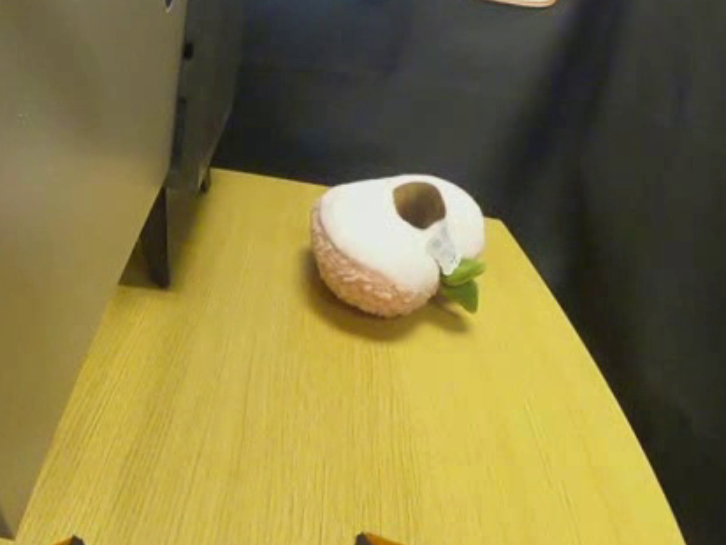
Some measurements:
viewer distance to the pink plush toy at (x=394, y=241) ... 506 mm.
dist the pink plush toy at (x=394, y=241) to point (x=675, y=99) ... 610 mm.
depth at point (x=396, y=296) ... 506 mm.
